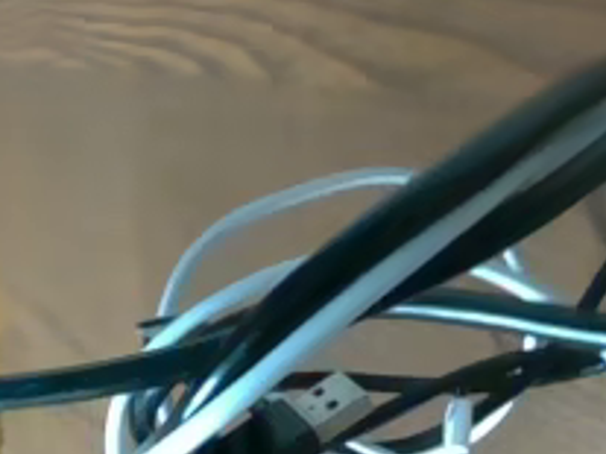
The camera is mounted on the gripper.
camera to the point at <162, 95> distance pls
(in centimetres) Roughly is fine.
49 cm
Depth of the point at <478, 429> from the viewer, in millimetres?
303 mm
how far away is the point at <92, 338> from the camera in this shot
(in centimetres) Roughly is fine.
63 cm
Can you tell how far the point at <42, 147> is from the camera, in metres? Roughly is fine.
0.67 m
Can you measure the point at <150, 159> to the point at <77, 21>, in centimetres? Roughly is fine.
12 cm
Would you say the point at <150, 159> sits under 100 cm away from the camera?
yes
